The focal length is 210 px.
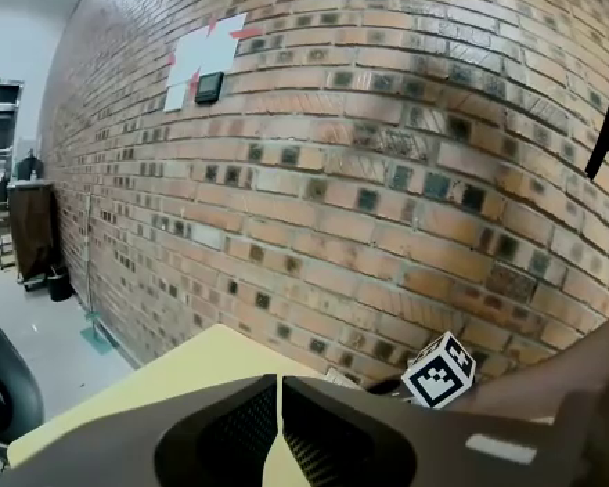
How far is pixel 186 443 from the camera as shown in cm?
3.5

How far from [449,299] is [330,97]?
1.586ft

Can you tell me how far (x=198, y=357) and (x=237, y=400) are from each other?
48.3 centimetres

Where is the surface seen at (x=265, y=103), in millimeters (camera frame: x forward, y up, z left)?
(467, 345, 87)

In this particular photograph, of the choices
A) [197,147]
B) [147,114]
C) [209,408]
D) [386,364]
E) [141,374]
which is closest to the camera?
[209,408]

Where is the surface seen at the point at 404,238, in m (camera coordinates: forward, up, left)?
(0.402, 0.013, -0.198)

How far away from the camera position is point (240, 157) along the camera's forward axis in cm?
50.6

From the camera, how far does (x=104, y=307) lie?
0.980 m

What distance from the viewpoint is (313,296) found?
480mm

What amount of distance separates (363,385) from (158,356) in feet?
3.150

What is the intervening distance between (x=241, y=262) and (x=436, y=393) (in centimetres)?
49.8

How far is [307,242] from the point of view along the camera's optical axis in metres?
0.472

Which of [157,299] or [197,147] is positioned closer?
[197,147]

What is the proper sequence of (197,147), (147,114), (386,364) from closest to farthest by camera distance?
(386,364)
(197,147)
(147,114)

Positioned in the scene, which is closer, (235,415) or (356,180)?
(235,415)

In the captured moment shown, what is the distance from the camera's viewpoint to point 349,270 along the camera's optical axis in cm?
44.6

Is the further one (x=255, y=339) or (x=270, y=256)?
(x=255, y=339)

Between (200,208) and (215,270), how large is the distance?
19.1 cm

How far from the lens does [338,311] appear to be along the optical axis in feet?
1.515

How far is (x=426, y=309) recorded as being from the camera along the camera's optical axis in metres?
0.395

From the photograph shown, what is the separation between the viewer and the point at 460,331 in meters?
0.372

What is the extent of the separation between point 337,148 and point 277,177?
0.146m

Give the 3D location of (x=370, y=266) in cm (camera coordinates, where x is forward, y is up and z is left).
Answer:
(43.0, -4.5, -13.8)
